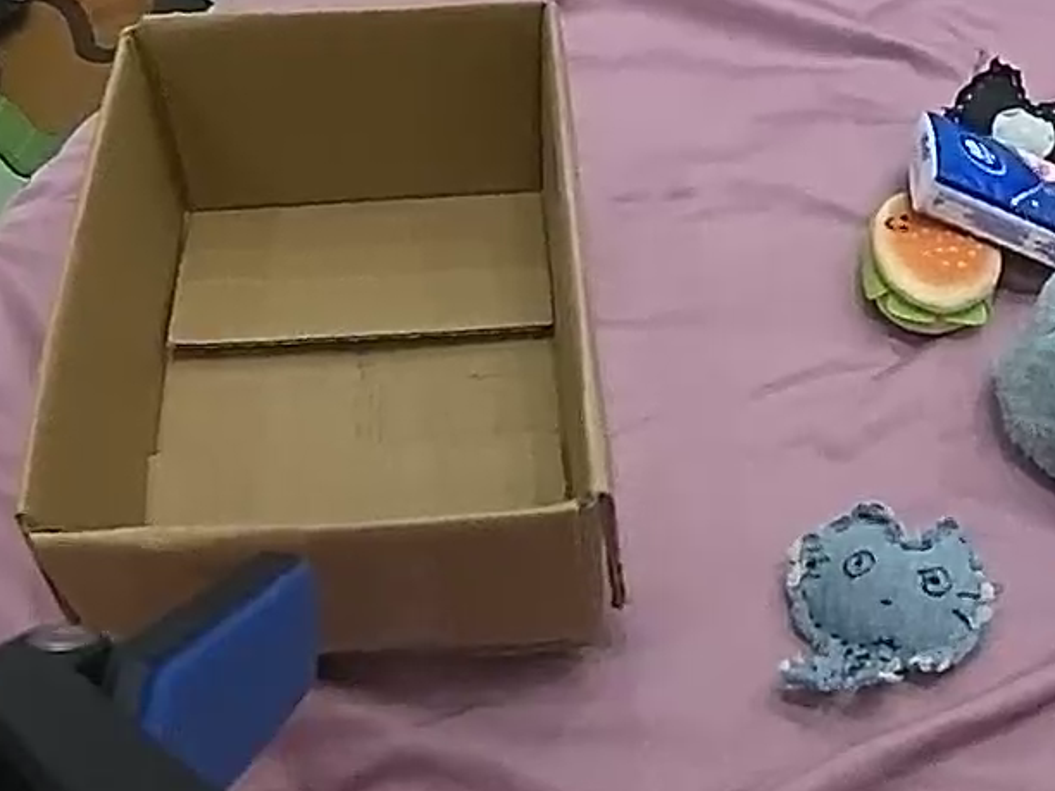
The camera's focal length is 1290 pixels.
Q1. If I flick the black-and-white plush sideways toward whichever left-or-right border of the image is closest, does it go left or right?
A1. right

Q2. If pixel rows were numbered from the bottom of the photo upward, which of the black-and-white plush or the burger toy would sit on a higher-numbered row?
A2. the black-and-white plush

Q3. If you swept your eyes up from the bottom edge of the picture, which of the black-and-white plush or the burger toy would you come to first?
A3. the burger toy

